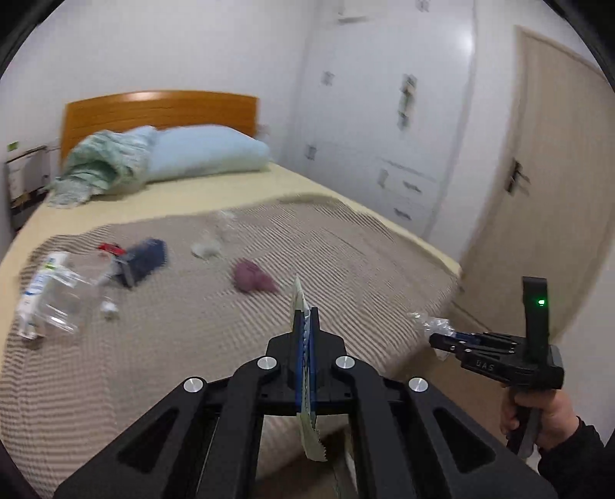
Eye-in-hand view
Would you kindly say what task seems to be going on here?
Someone seems to be using hand-held grippers to pick up small items scattered on a bed.
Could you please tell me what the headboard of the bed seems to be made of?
Wood, it seems.
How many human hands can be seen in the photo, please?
There is one human hand in view, at the right side.
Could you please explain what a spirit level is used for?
A spirit level is used to check whether a surface is perfectly horizontal or vertical.
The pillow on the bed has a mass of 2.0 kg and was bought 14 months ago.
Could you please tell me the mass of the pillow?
The pillow has a mass of 2.0 kg.
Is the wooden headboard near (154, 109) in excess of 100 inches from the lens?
no
